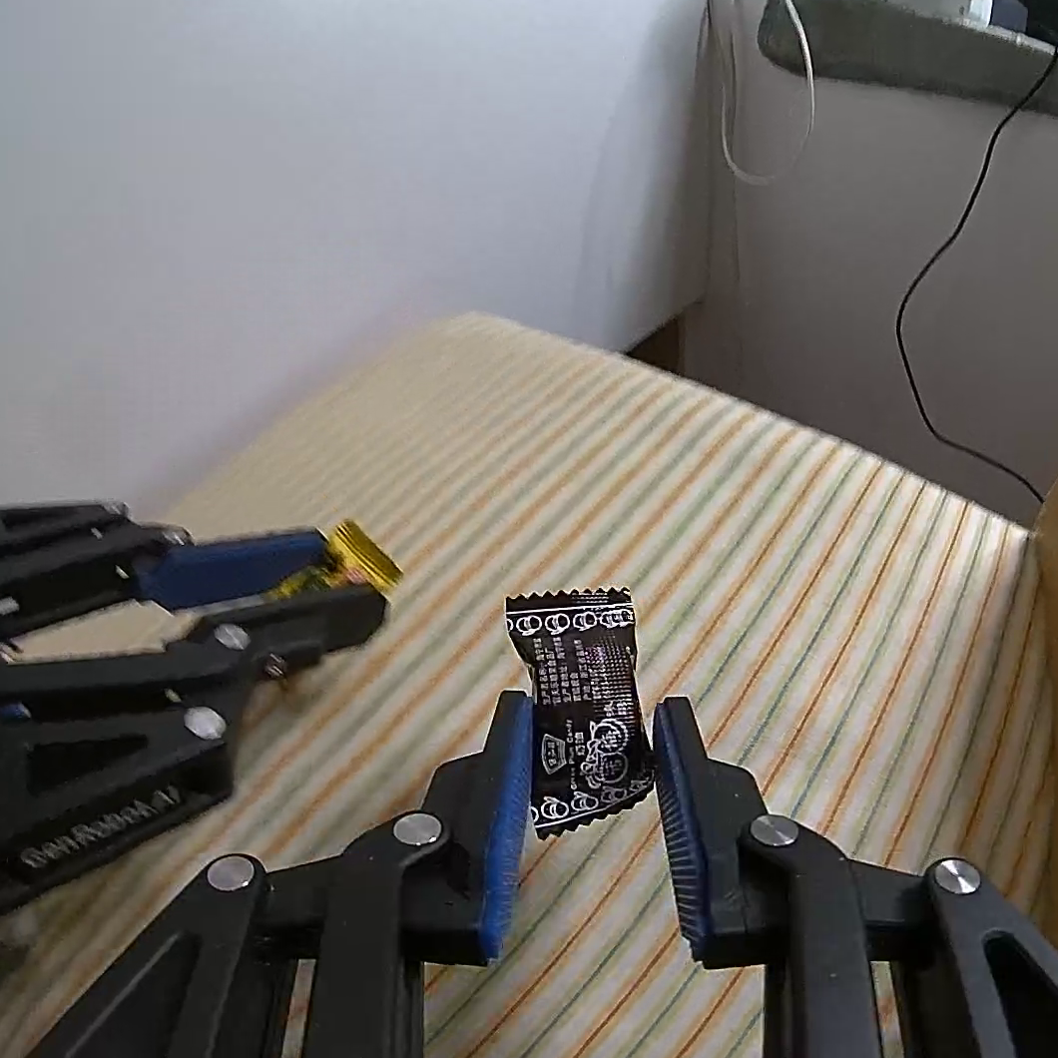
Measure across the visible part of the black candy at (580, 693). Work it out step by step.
Actual size: about 4.9 cm
Endpoints: (567, 591), (598, 820)
Apparent size = sqrt((598 - 567)^2 + (820 - 591)^2) = 231 px
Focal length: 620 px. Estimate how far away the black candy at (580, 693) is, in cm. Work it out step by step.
Distance from the camera = focal length * actual size / apparent size = 620 * 4.9 / 231 = 13.2 cm
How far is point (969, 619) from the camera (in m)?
0.169
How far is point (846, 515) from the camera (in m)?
0.201
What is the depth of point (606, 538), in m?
0.202
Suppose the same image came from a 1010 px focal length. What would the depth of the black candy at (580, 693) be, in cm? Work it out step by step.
Distance from the camera = focal length * actual size / apparent size = 1010 * 4.9 / 231 = 21.4 cm
